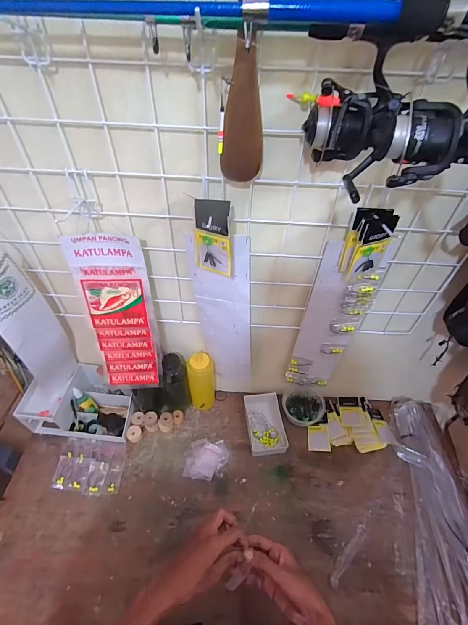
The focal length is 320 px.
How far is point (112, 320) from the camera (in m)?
0.582
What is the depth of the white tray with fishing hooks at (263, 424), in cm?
78.4
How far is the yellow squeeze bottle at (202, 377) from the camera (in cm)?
76.2
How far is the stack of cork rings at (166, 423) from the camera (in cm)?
77.4
